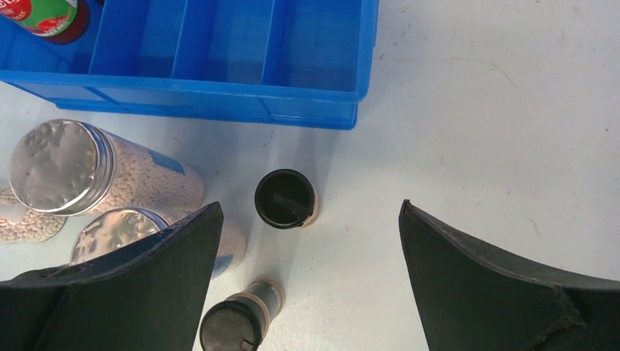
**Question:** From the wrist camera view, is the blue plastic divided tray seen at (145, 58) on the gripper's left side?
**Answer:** yes

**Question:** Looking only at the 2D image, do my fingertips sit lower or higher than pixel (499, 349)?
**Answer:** higher

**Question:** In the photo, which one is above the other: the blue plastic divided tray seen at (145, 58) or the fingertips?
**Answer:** the blue plastic divided tray seen at (145, 58)

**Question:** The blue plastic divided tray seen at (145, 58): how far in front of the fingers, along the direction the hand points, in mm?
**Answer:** 243

